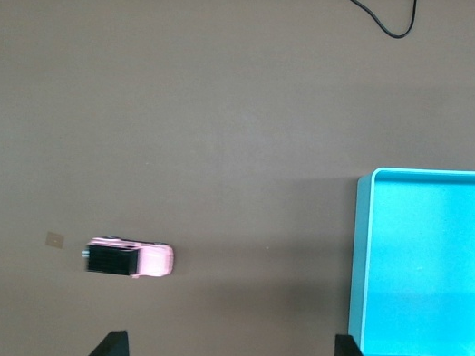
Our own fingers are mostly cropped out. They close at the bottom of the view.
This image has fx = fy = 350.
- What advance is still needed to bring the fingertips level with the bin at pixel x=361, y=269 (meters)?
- Roughly 0.339 m.
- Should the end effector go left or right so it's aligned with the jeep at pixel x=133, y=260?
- Left.
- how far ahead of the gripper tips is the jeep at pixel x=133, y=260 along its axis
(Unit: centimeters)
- Roughly 34.2 cm.
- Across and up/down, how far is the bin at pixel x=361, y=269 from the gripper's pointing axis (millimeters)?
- The alignment correction needed for the bin at pixel x=361, y=269 in the end effector's frame is 164 mm to the right and 59 mm down.
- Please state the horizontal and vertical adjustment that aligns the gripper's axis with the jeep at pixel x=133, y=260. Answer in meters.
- Shift 0.166 m to the left and 0.046 m down.
